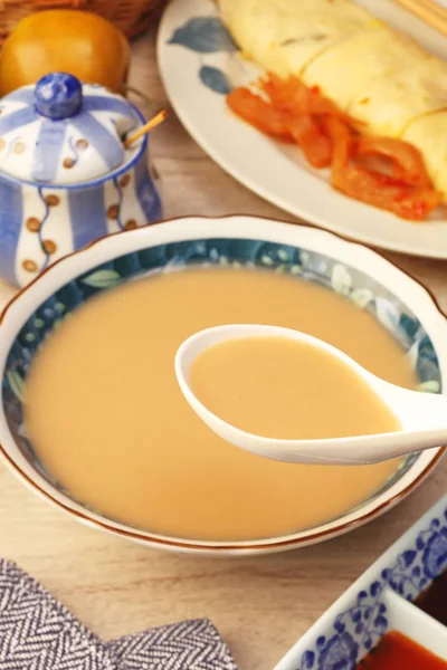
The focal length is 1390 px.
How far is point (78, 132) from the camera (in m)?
0.537
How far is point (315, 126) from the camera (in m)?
0.646
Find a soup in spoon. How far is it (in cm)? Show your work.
Position in the image: (287, 390)
Opposite edges: (191, 367), (397, 419)
Size in pixels = √((397 - 191)² + (419 - 367)²) = 212 px
True size ≈ 7.0 cm
Distance from the camera = focal length · true size / size in pixels = 1390 · 7.0 / 212 = 45.9 cm
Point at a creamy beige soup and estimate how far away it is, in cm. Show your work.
Position in the image: (157, 429)
Opposite edges: (26, 405), (411, 385)
Size in pixels = √((411 - 26)² + (405 - 385)²) = 386 px
True size ≈ 13.6 cm
Distance from the camera = focal length · true size / size in pixels = 1390 · 13.6 / 386 = 49.0 cm
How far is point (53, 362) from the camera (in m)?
0.507
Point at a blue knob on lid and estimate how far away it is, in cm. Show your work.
Position in the image: (58, 96)
Opposite edges: (36, 103), (82, 88)
Size in pixels = √((82 - 36)² + (103 - 88)²) = 48 px
True size ≈ 1.8 cm
Distance from the camera = focal length · true size / size in pixels = 1390 · 1.8 / 48 = 52.1 cm
